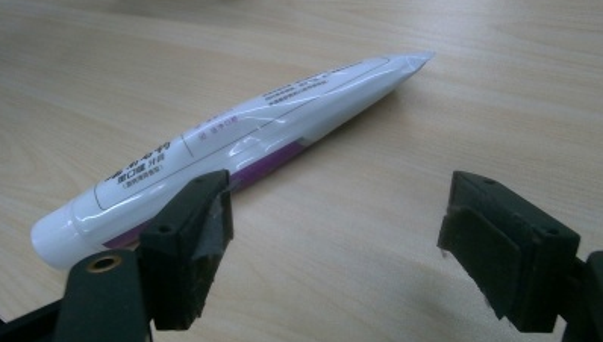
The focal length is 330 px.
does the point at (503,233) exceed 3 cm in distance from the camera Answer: Yes
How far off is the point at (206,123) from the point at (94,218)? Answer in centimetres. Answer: 6.3
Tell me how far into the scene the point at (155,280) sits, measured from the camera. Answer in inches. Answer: 2.7
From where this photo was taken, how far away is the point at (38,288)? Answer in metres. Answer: 0.161
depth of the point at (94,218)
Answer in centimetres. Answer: 14.1
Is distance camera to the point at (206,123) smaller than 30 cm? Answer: Yes
